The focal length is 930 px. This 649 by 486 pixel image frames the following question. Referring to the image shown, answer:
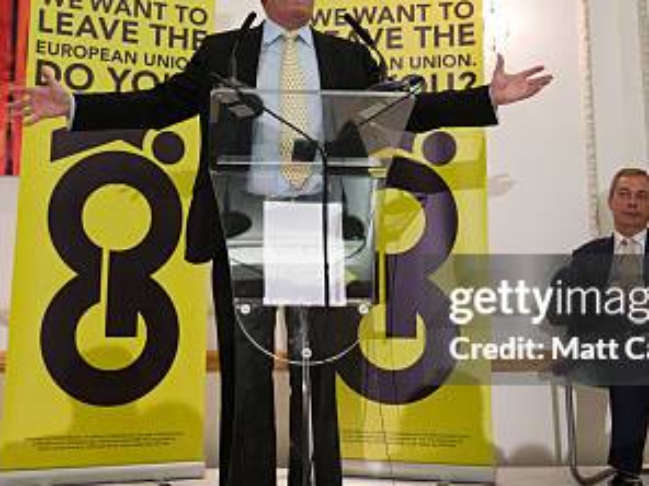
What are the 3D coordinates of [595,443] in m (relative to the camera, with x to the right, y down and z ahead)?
(1.32, 0.98, 4.64)

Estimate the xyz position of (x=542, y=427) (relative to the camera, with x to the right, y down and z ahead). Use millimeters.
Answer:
(1065, 900, 4629)

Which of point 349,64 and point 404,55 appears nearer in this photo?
point 349,64

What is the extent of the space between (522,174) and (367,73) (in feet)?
6.80

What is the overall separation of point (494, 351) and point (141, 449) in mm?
1841

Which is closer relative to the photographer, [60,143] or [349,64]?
[349,64]

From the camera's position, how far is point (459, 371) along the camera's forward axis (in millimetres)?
3980

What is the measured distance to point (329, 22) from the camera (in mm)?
4095

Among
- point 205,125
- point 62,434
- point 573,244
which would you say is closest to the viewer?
point 205,125

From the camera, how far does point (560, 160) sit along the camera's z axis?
4.73 metres

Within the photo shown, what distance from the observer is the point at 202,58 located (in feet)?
8.97

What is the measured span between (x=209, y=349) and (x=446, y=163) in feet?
4.97

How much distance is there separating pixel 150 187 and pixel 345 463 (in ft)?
4.73

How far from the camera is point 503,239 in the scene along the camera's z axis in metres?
4.67

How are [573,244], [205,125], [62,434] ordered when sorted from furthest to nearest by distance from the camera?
1. [573,244]
2. [62,434]
3. [205,125]

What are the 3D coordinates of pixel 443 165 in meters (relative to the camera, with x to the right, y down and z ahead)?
(0.52, -0.34, 4.03)

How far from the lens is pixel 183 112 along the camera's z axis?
278 centimetres

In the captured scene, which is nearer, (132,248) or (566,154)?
(132,248)

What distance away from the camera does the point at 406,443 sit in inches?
158

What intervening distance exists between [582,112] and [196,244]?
2.80 m

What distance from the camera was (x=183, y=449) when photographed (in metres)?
3.98

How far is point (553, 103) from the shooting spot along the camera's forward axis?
4.74 metres

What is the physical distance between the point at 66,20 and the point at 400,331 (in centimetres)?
194
